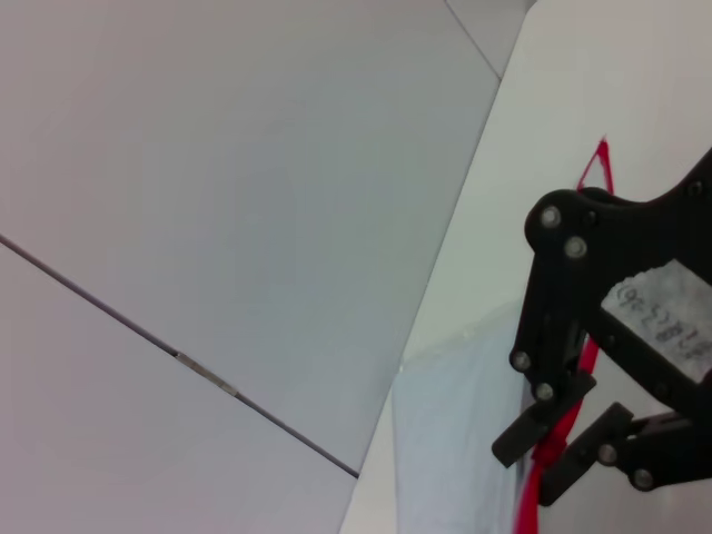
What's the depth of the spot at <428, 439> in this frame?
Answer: The camera is 455 millimetres from the spot at <428, 439>.
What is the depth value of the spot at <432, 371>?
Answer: Roughly 491 millimetres from the viewpoint.
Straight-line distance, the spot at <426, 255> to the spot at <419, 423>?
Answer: The distance is about 150 millimetres.
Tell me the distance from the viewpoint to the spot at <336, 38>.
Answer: I'd say 504 millimetres.
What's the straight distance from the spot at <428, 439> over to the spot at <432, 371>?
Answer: approx 55 millimetres
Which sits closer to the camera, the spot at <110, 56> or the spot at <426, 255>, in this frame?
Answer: The nearer one is the spot at <110, 56>.
